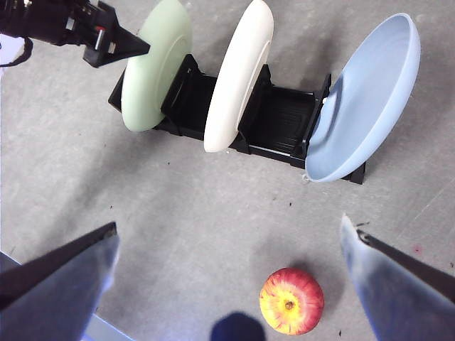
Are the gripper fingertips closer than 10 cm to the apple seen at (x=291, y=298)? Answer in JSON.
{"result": false}
